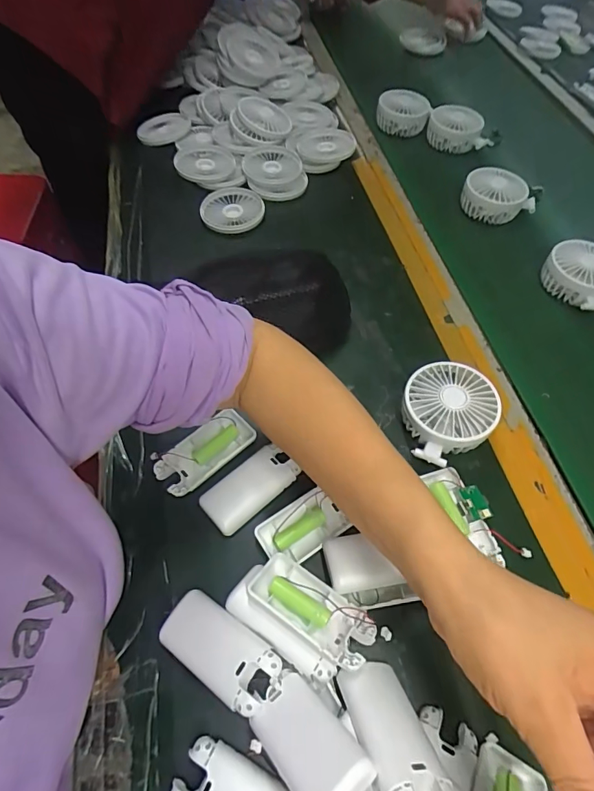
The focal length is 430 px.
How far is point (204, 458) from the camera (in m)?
0.408
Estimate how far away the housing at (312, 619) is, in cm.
32.6
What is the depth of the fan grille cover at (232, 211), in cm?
61.5
